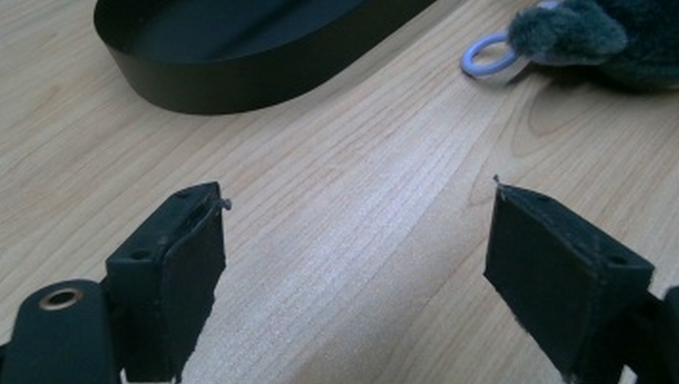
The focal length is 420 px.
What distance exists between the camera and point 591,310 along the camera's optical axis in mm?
69

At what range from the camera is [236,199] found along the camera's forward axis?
17.0cm

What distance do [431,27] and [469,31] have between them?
0.020m

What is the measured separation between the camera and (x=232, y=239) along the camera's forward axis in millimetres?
159

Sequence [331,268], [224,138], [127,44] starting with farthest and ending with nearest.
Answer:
1. [127,44]
2. [224,138]
3. [331,268]

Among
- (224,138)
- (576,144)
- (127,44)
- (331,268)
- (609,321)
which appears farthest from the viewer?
(127,44)

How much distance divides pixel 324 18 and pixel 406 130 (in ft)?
0.329

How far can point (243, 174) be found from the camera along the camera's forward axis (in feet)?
0.581

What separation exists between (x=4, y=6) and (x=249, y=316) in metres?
0.327

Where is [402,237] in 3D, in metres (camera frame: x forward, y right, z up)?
(0.153, 0.023, -0.017)

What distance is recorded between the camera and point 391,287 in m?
0.142

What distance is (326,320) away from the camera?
13.7 centimetres

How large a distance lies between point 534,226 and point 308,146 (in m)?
0.116

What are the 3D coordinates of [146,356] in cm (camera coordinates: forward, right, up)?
(7.0, -3.4, -2.9)

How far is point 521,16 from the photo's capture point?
6.34 inches

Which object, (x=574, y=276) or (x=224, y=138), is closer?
(x=574, y=276)

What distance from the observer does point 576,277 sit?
71 mm

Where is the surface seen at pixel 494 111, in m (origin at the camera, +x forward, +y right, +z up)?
(0.185, 0.067, 0.035)

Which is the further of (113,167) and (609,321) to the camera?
(113,167)

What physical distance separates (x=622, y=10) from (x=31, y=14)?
35.7 cm

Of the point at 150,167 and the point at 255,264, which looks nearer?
the point at 255,264

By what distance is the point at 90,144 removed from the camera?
0.650ft

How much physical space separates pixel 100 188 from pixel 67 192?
1.6cm
